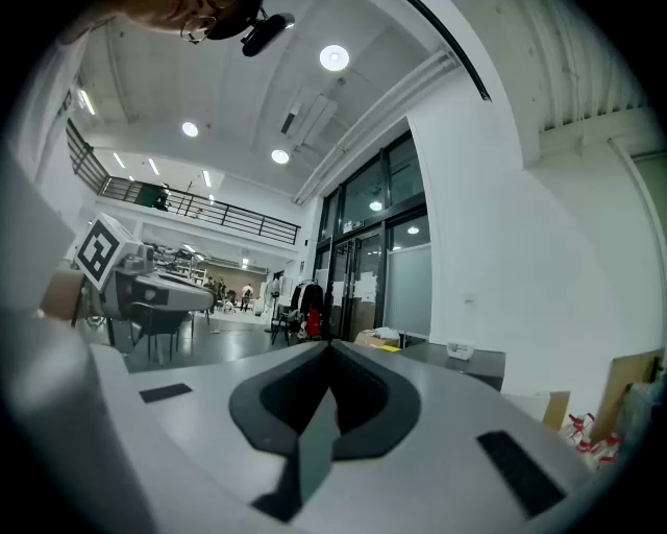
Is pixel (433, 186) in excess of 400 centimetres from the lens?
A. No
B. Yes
A
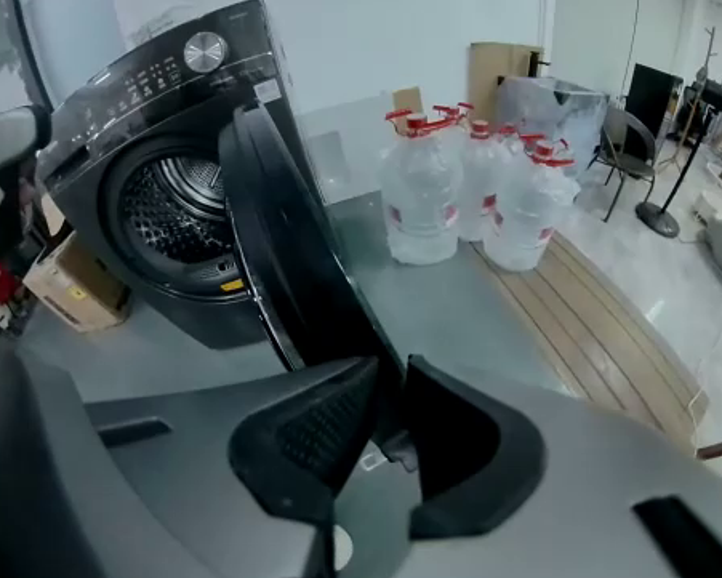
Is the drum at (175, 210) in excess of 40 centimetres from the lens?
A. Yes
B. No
A
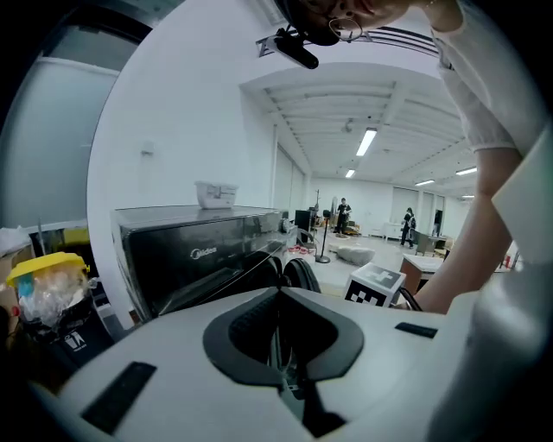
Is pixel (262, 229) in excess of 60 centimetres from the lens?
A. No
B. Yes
A
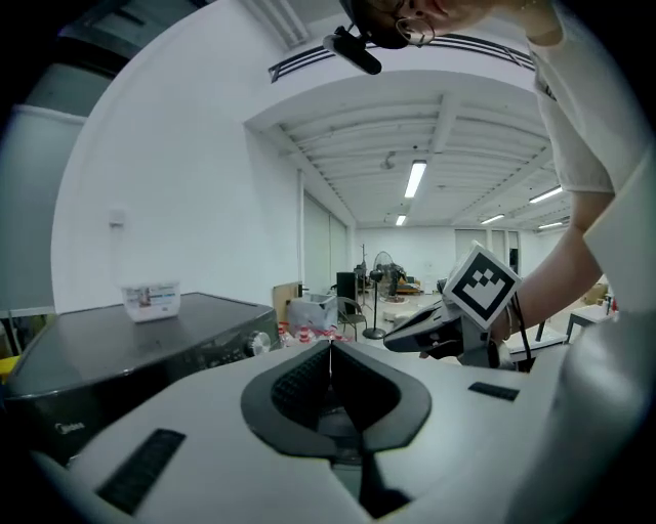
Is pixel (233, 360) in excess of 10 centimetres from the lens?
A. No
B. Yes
B
